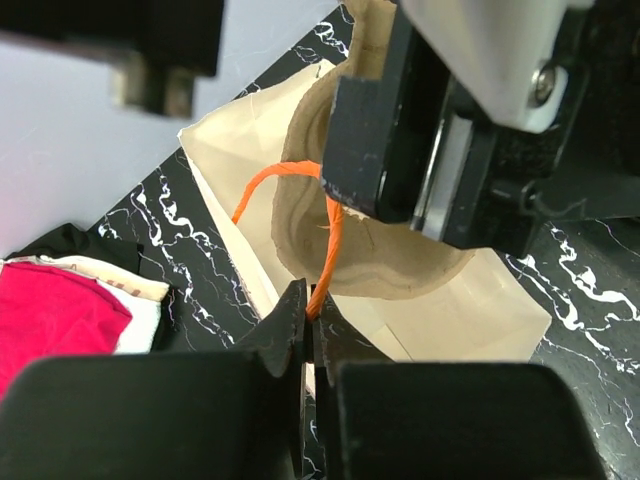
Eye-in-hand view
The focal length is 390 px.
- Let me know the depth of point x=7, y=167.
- Maybe 455 mm.
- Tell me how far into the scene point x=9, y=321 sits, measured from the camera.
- Looks like 532 mm.
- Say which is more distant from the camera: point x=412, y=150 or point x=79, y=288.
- The more distant is point x=79, y=288.
